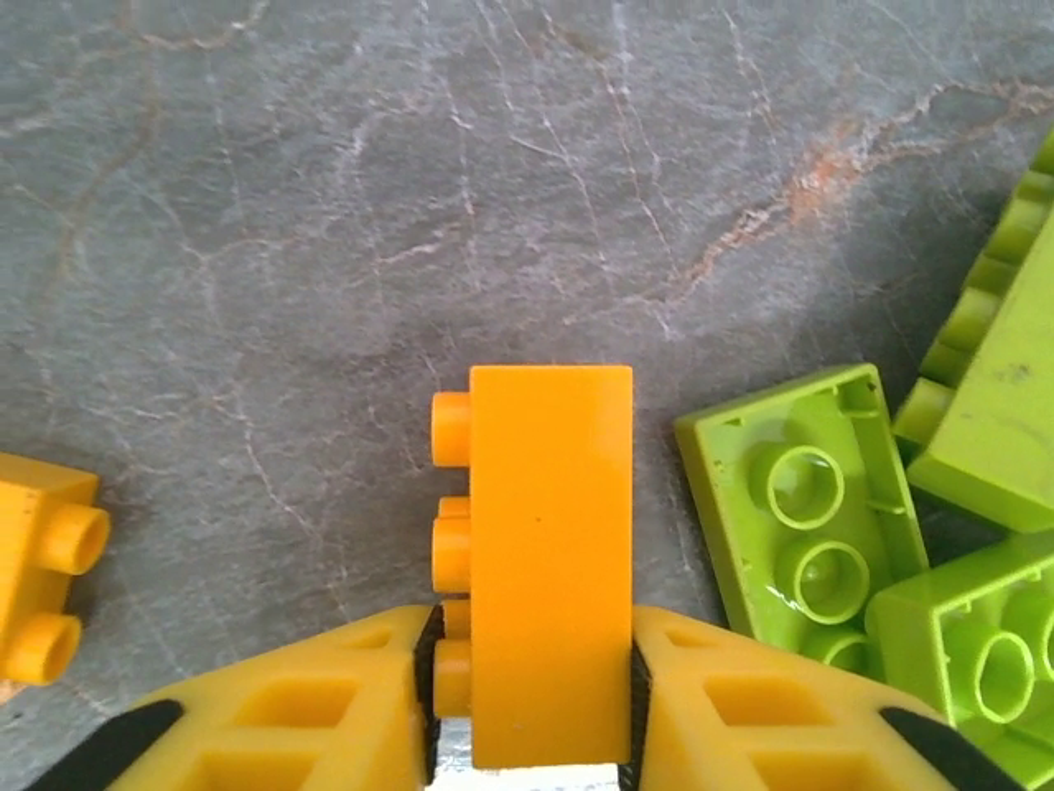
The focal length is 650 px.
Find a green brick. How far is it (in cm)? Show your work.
Location: (796, 473)
Edges: (713, 561), (913, 505)
Apparent size = √((913 − 713)² + (561 − 505)²) = 208 px
True size ≈ 3.2 cm
Depth = focal length × true size / apparent size = 650 × 3.2 / 208 = 10.0 cm
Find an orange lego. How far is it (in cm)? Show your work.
Location: (53, 534)
Edges: (55, 465), (55, 679)
Apparent size = 679 − 465 = 214 px
True size ≈ 3.0 cm
Depth = focal length × true size / apparent size = 650 × 3.0 / 214 = 9.1 cm
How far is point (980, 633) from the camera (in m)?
0.10
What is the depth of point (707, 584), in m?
0.11
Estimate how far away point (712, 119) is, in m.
0.11
